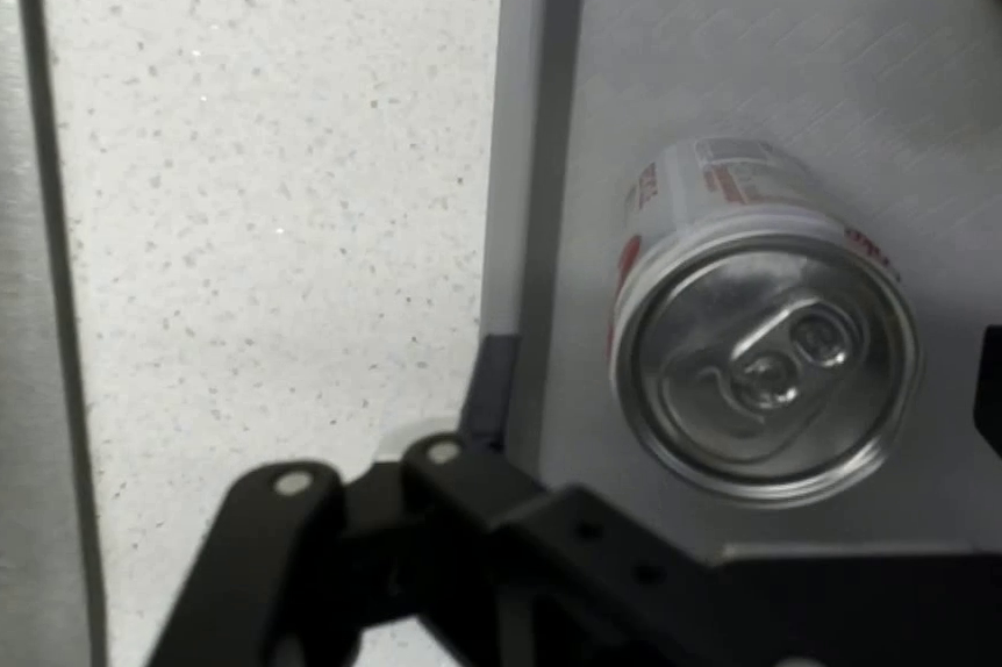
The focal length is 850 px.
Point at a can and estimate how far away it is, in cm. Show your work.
Position in the image: (761, 325)
Edge pixels: (614, 306), (915, 338)
Size in pixels = sqrt((915 - 614)**2 + (338 - 306)**2) = 303 px
True size ~ 5.2 cm
Depth = focal length * true size / size in pixels = 850 * 5.2 / 303 = 14.6 cm
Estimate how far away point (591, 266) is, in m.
0.255
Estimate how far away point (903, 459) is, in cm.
27.1
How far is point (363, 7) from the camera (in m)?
0.237
